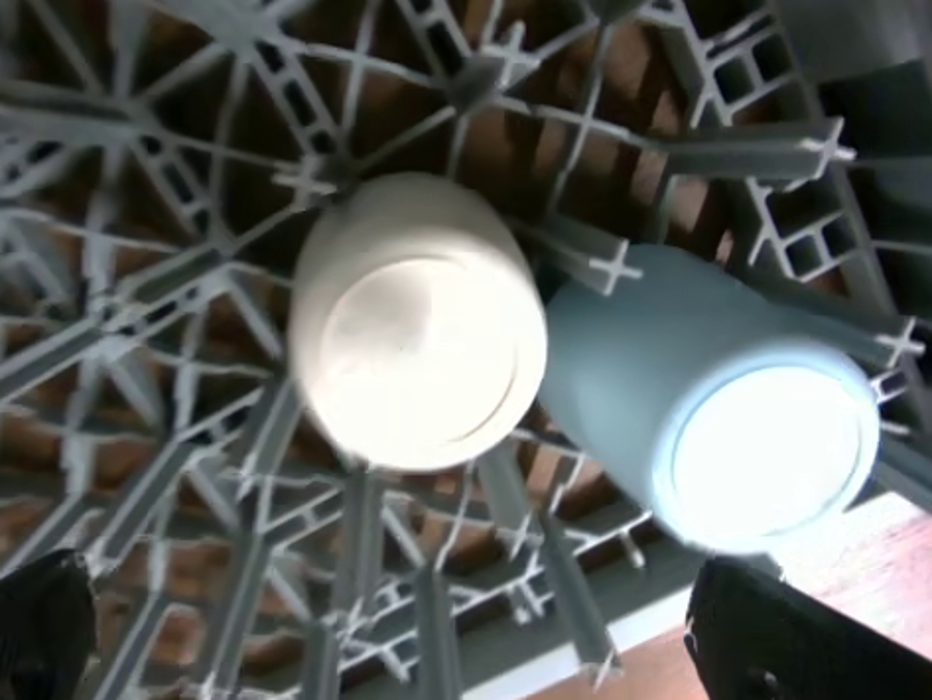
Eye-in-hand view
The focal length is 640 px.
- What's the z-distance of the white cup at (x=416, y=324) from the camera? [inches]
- About 6 inches
